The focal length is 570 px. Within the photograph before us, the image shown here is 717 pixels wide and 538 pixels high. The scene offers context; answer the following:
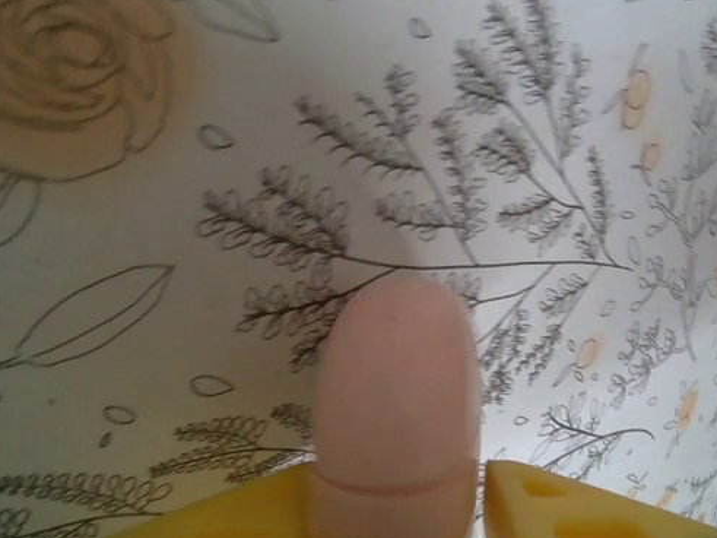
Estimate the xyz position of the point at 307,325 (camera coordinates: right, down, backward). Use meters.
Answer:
(-0.008, 0.009, -0.095)

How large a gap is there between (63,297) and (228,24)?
0.040 m

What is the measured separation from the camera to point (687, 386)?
0.206 meters

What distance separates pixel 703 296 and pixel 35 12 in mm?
203

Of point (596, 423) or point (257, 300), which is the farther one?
point (596, 423)

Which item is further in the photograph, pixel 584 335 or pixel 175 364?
pixel 584 335

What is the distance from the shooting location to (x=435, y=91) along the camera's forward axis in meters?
0.096

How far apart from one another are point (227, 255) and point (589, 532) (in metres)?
0.060

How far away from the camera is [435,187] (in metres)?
0.102

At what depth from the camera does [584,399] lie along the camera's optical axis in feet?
0.527

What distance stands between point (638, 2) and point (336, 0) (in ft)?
0.256

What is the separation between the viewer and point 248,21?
0.075 meters

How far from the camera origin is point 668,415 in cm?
20.3

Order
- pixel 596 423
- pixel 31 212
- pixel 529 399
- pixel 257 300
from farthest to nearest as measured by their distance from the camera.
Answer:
pixel 596 423 > pixel 529 399 > pixel 257 300 > pixel 31 212

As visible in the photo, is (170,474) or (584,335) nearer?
(170,474)

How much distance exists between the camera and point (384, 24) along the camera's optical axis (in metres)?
0.087

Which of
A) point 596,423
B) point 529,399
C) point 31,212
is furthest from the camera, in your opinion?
point 596,423

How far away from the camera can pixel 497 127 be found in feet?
0.351

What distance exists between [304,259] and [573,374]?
0.096m

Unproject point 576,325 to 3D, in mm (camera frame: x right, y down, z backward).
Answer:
(57, 15, -145)

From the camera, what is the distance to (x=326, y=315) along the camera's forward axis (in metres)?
0.097

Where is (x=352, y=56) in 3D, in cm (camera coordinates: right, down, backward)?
(-0.1, -3.2, -8.5)

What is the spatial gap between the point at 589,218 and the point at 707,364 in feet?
0.405
